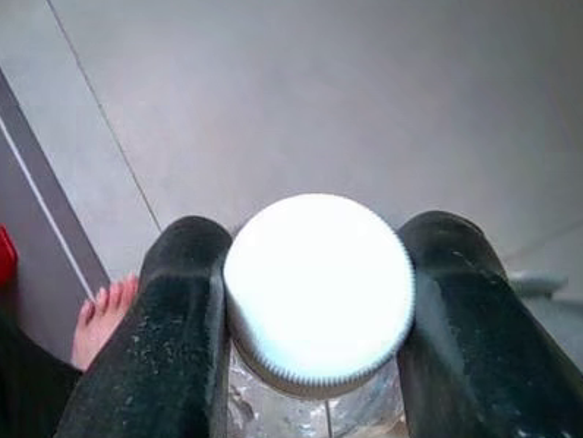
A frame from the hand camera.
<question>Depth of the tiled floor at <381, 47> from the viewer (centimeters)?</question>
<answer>66.0 centimeters</answer>
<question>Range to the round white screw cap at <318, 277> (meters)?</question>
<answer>0.082 meters</answer>
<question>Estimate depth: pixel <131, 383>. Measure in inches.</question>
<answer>2.3 inches</answer>
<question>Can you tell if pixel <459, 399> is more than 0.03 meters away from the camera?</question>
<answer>Yes</answer>
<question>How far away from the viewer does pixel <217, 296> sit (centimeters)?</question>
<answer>7.7 centimeters</answer>
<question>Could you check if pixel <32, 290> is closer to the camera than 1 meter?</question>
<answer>Yes</answer>
